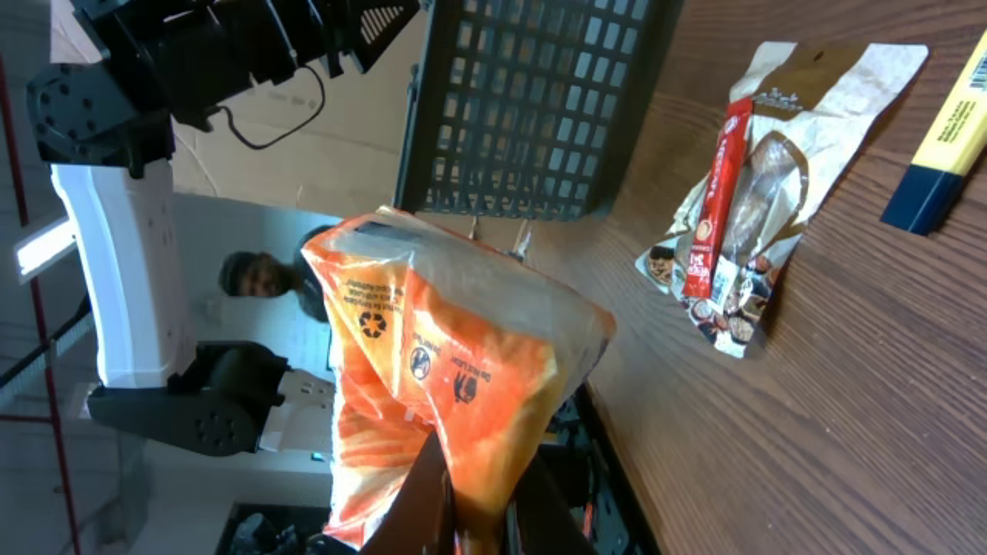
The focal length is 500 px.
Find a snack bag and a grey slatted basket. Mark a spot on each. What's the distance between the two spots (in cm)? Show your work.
Snack bag: at (468, 347), depth ≈ 7.8 cm
Grey slatted basket: at (532, 84), depth ≈ 56.0 cm
Gap across the image ≈ 23.2 cm
Depth gap = 56.0 − 7.8 = 48.2 cm
Total distance = √(gap across the image² + depth gap²) = √(23.2² + 48.2²) = 53.5 cm
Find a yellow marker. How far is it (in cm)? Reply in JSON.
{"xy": [930, 187], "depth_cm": 25.2}
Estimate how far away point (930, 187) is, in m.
0.252
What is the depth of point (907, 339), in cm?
26.6
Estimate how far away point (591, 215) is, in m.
0.709
